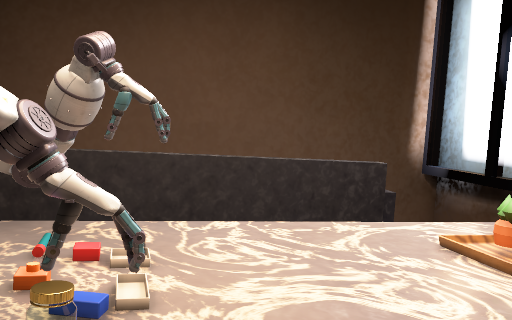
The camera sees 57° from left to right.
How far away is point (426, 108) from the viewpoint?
3312 mm

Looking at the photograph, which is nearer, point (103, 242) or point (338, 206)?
point (103, 242)

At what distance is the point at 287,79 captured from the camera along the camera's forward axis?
3.012m

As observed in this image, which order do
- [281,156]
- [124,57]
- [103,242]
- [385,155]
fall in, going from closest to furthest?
1. [103,242]
2. [124,57]
3. [281,156]
4. [385,155]

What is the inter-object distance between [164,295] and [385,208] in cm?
186.0

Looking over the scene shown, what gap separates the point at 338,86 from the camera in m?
3.113

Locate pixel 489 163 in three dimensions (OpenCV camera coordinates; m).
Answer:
(1.344, 0.020, 2.707)

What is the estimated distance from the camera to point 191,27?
9.244 feet

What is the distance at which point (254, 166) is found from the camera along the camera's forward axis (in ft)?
7.583

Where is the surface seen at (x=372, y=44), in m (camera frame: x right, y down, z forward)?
(0.781, -0.774, 3.152)

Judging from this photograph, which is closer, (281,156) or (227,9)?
(227,9)

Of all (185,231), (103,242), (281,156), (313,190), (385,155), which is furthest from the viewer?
(385,155)

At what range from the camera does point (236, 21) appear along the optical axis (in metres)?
2.888

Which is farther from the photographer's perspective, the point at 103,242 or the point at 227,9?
the point at 227,9

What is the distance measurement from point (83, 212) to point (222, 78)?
1218 millimetres

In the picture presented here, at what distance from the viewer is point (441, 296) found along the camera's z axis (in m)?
1.025

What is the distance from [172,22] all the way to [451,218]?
2.249 meters

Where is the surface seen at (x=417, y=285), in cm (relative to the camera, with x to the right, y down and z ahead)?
(37.4, 29.1, 108.9)

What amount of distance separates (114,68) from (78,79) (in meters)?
0.105

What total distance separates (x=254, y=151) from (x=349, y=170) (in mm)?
744

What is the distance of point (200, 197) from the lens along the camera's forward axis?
225.2cm

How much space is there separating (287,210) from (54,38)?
160.3 cm

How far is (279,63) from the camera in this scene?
298.8 centimetres
